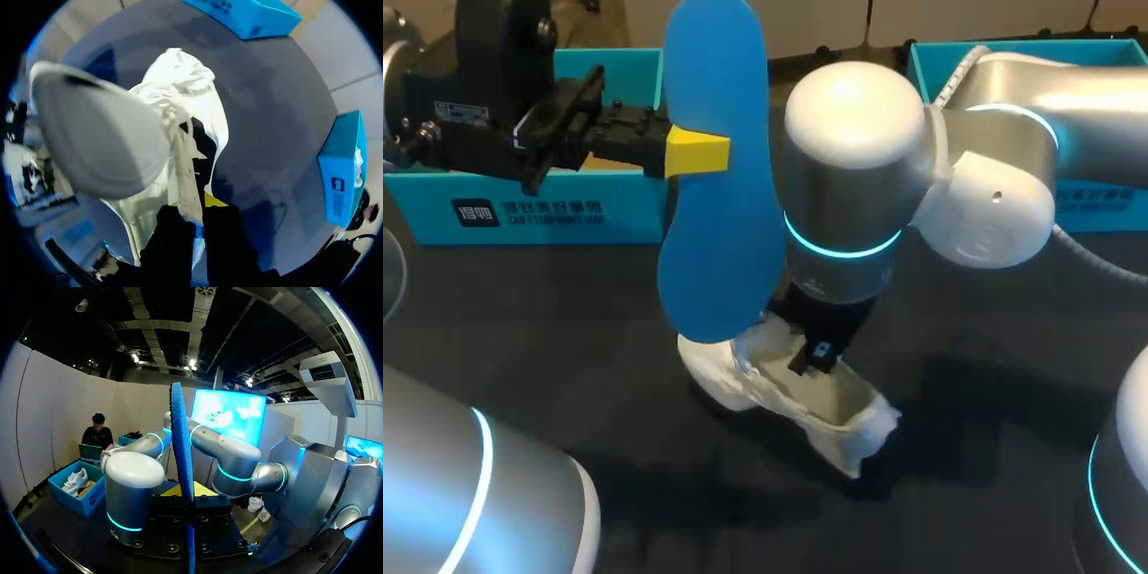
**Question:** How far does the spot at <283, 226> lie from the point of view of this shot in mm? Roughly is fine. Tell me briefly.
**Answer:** In this image, the depth of the spot at <283, 226> is roughly 239 mm.

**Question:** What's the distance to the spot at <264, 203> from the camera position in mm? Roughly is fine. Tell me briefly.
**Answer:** Relative to the camera, the spot at <264, 203> sits at a depth of 237 mm.

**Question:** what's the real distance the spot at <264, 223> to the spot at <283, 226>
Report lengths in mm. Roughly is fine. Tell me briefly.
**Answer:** The spot at <264, 223> and the spot at <283, 226> sit about 81 mm from each other.

